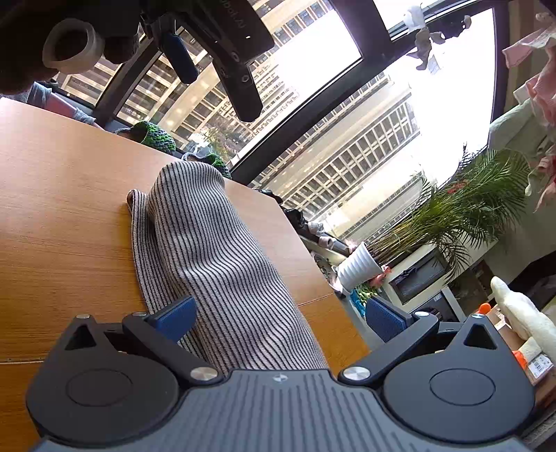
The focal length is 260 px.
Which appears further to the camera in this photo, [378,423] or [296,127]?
[296,127]

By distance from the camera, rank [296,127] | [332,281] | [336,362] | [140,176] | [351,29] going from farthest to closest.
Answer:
[332,281] → [296,127] → [351,29] → [336,362] → [140,176]

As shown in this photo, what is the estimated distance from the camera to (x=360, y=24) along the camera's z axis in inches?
27.45

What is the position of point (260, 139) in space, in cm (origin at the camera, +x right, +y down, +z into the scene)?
(-9.0, -42.6, 108.6)

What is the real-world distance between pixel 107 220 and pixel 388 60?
1.16 meters

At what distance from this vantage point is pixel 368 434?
0.118 feet

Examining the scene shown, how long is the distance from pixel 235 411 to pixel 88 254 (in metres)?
0.19

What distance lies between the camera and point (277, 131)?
3.383ft

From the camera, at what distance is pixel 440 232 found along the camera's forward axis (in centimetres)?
183.6

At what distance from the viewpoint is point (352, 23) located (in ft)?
2.28

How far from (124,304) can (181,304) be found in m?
0.09

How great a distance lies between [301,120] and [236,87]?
3.214ft

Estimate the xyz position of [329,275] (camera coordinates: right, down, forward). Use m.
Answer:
(0.354, 0.286, 1.850)

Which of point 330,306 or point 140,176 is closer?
point 140,176

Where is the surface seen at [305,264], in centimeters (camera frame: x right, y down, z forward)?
(5.0, 5.8, 53.3)

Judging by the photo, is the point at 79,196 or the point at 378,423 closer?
the point at 378,423

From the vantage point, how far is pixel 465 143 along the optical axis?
1751mm

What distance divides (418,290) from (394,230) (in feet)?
6.66

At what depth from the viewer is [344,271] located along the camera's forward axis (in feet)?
6.76

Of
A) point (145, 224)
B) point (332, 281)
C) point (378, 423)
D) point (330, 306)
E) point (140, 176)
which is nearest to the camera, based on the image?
point (378, 423)

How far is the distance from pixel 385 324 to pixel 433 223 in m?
2.08

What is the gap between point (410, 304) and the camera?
3.44 m

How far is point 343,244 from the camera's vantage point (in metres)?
2.27
